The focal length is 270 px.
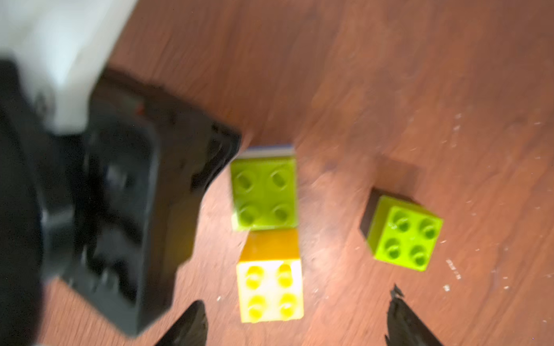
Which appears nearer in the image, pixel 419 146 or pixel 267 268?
pixel 267 268

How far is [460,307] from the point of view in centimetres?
19.5

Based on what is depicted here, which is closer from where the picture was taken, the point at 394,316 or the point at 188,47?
the point at 394,316

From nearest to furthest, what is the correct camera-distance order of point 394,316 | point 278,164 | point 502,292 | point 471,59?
point 394,316 → point 278,164 → point 471,59 → point 502,292

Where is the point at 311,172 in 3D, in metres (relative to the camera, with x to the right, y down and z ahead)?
(0.025, -0.001, 0.183)

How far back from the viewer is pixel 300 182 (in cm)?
18.5

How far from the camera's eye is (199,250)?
201 millimetres

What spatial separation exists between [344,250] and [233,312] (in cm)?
9.5

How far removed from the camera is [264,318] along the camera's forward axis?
0.137 m

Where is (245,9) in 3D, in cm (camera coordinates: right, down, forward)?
(-1.9, -9.5, 16.7)

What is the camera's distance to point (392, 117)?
0.173 m

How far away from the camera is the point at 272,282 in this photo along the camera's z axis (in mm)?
132

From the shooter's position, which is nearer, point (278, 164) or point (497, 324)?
point (278, 164)

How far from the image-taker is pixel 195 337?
86mm

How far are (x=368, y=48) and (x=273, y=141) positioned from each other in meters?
0.084

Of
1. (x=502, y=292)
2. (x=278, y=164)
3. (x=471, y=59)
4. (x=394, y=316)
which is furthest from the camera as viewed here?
(x=502, y=292)

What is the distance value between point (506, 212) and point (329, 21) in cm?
17.8

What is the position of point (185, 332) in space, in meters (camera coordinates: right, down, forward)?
(-0.026, 0.043, 0.082)

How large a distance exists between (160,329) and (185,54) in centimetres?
18.9

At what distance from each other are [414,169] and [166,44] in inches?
7.14

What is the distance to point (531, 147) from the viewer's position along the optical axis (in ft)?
0.553

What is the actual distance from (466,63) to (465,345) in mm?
201

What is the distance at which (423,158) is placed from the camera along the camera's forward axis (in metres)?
0.176
